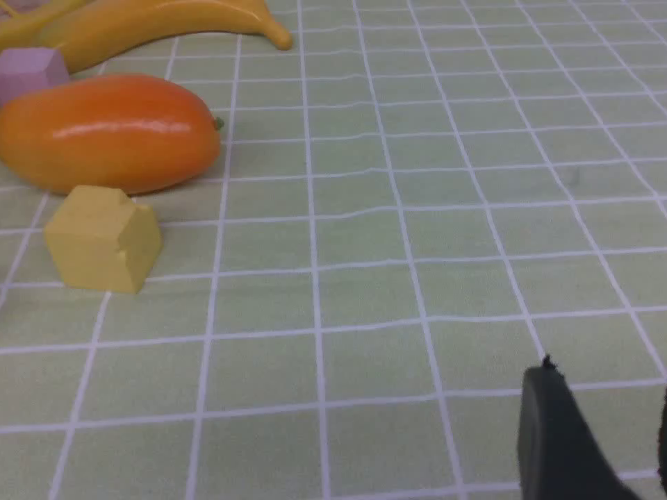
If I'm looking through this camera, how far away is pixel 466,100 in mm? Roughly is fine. 429
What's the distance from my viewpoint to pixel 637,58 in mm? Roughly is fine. 467
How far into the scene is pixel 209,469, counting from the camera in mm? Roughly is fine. 235
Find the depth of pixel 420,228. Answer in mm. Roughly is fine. 332
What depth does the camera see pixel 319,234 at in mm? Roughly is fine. 331
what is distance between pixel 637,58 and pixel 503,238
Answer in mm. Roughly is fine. 242
